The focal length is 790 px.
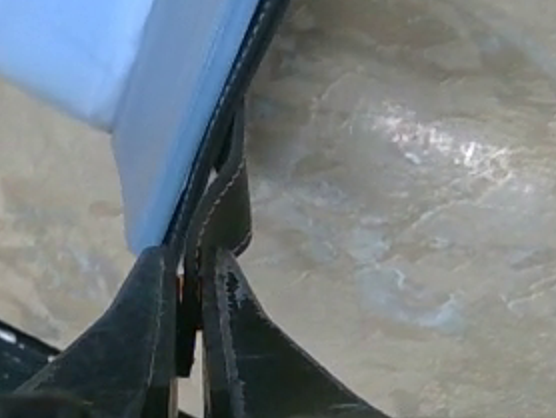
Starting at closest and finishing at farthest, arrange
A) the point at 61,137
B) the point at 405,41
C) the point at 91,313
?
the point at 405,41 < the point at 61,137 < the point at 91,313

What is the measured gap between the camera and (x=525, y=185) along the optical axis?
0.731 ft

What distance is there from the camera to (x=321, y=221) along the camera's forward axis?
247 millimetres

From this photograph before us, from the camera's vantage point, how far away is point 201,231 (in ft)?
0.463

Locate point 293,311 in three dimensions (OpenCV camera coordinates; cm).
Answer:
(0.4, 3.3, 26.2)

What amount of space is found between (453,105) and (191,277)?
4.71 inches

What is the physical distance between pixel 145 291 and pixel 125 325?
15 mm

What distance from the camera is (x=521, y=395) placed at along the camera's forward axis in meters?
0.246

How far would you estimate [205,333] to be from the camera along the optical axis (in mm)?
101

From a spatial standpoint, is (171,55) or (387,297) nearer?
(171,55)

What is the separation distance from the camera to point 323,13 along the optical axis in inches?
8.79

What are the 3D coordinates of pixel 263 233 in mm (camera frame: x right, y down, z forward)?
(-5, 8, 256)

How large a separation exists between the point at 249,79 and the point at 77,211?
0.132 meters

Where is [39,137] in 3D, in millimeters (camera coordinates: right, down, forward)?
(-85, -25, 271)

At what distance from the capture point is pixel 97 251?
0.921 feet

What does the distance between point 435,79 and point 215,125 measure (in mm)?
77

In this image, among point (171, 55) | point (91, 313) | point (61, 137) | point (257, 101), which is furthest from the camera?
point (91, 313)

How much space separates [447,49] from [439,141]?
0.026 meters

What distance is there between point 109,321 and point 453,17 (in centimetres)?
14.5

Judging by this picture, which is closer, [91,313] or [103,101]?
[103,101]

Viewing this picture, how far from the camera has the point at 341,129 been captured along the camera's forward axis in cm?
23.4

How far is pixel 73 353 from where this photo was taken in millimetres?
92

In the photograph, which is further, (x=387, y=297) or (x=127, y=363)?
(x=387, y=297)
